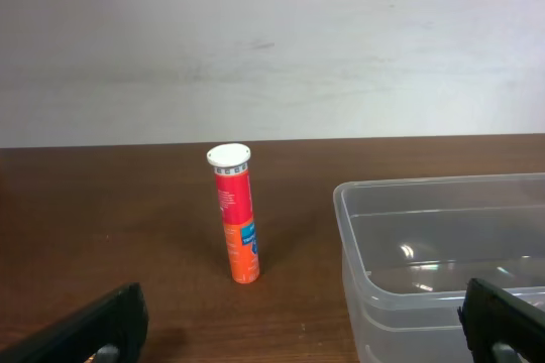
- For alignment with the container located at (440, 231), would you move the gripper left or right?
- right
- The white cap sideways from the fingers: how far?
- 0.064 m to the left
- Is the container located at (440, 231) beyond where the jaws end up after a 0.1 m advance along their pointing direction? Yes or no?
- yes
- How far must I push the gripper forward so the fingertips line up with the white cap?
- 0.175 m
